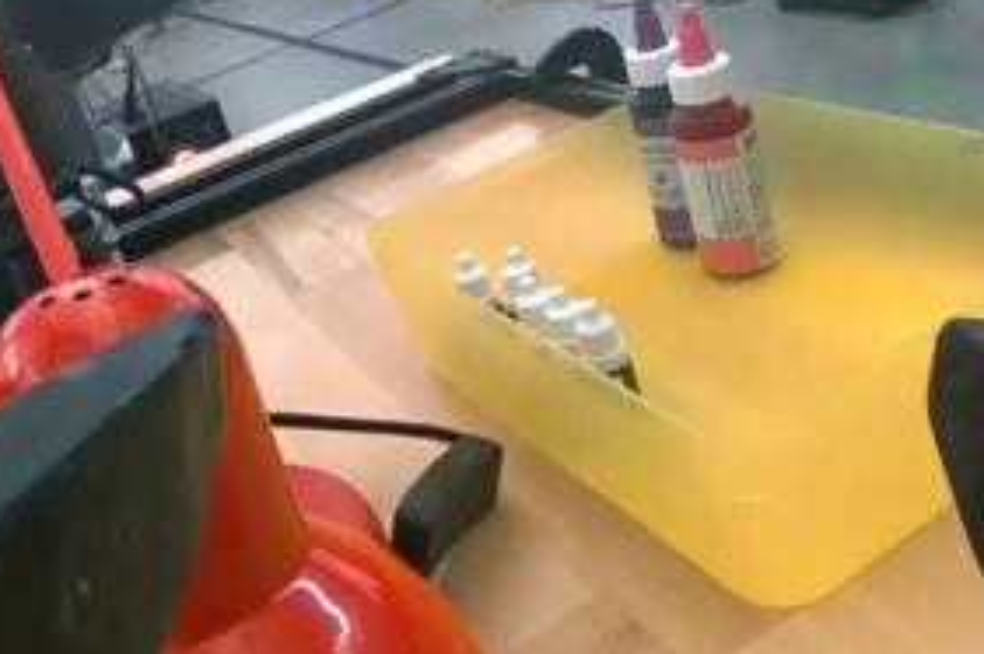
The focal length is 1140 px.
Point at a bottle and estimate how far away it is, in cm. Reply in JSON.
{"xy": [716, 141], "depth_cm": 48.2}
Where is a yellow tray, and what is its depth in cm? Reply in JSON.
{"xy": [765, 459], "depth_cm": 29.8}
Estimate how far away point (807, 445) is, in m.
0.300
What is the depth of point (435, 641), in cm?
26.2
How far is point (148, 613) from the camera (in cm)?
8.8
